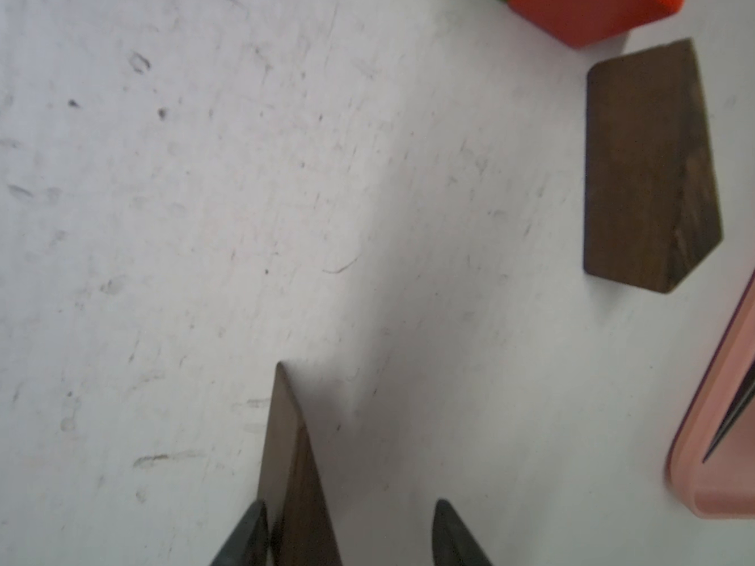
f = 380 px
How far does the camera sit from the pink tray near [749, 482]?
Maybe 23.0 centimetres.
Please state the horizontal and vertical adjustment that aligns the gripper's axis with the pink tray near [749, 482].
Shift 23.8 centimetres to the right and 10.5 centimetres down.
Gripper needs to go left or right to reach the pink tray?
My answer: right.
